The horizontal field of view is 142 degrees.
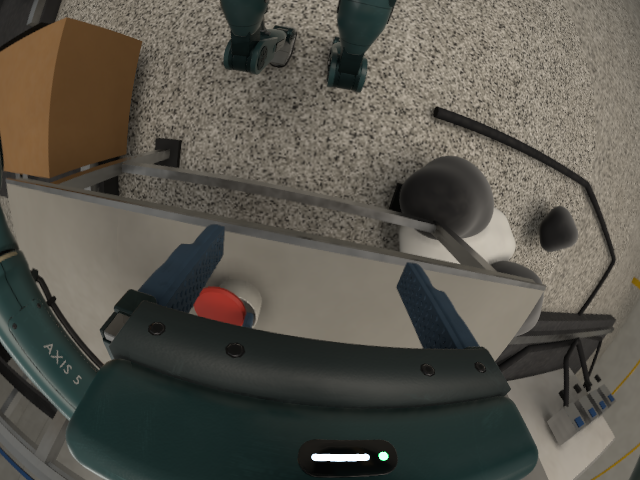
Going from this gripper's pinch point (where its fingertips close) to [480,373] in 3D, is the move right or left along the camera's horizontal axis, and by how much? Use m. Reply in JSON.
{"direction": "right", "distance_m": 0.051}

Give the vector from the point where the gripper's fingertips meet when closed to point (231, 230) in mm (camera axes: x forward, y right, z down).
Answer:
(196, -122, -25)

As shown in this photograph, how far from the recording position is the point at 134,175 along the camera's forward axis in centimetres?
111.1

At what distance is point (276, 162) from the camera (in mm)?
1127

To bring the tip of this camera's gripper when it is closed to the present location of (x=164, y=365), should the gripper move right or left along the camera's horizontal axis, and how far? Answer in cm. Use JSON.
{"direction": "left", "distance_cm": 3.1}

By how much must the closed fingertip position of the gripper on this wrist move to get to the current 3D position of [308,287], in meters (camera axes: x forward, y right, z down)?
(0.239, -0.015, 0.062)

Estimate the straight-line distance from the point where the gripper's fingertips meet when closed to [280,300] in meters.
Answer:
0.270

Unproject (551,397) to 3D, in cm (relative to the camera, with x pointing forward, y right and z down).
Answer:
(149.4, 234.1, 159.3)

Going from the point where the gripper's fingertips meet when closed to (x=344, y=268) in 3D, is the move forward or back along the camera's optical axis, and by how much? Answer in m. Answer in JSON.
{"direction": "forward", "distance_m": 0.226}

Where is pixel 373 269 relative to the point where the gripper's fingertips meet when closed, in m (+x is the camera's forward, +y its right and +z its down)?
(0.228, 0.083, 0.033)

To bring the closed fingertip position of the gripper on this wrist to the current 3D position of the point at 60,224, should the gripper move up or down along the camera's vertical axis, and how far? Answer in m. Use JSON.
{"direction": "up", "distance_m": 0.043}

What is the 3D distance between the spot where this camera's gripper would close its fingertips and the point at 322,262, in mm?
222

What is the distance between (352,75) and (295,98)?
1.719ft

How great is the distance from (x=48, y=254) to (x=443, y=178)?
46.78 inches

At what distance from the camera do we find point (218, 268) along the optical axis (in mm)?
375

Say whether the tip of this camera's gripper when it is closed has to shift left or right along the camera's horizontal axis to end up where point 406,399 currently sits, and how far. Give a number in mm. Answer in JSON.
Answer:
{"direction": "right", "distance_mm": 23}

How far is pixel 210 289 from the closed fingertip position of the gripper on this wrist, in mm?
245

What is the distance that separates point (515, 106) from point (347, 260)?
141.0 cm

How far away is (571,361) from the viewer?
192.4 centimetres

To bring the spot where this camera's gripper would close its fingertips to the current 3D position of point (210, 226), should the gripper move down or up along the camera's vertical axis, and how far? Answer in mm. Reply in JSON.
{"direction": "up", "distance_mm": 19}
